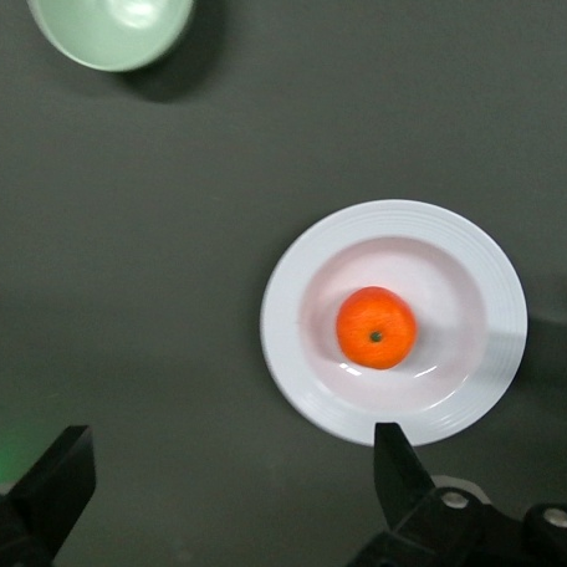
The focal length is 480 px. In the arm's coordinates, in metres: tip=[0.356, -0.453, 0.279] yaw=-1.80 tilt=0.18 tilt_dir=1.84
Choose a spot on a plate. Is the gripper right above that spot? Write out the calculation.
Plate: at (413, 249)
Going straight down, the gripper lands at: (301, 292)
Offset right in the image ≈ 0.095 m
Offset up in the image ≈ 0.037 m
Image right, in the arm's axes = (cos(yaw), sin(yaw)) = (cos(-1.80), sin(-1.80)) = (-0.227, -0.974)
Image up, in the arm's axes = (-sin(yaw), cos(yaw)) = (0.974, -0.227)
Move = offset right × image right + offset up × image up = 0.095 × (-0.227, -0.974) + 0.037 × (0.974, -0.227) = (0.014, -0.101) m
New position = tip + move = (0.356, -0.453) + (0.014, -0.101) = (0.370, -0.554) m
Distance to move = √(0.014² + (-0.101)²) = 0.102 m
Lined up (within 0.02 m)? 0.102 ≥ 0.02, so no
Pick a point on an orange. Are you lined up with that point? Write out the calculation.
Orange: at (377, 325)
Going straight down, the gripper lands at: (301, 292)
Offset right in the image ≈ 0.063 m
Offset up in the image ≈ -0.020 m
Image right, in the arm's axes = (cos(yaw), sin(yaw)) = (cos(-1.80), sin(-1.80)) = (-0.227, -0.974)
Image up, in the arm's axes = (-sin(yaw), cos(yaw)) = (0.974, -0.227)
Move = offset right × image right + offset up × image up = 0.063 × (-0.227, -0.974) + (-0.020) × (0.974, -0.227) = (-0.034, -0.057) m
New position = tip + move = (0.356, -0.453) + (-0.034, -0.057) = (0.322, -0.510) m
Distance to move = √((-0.034)² + (-0.057)²) = 0.066 m
Lined up (within 0.02 m)? 0.066 ≥ 0.02, so no
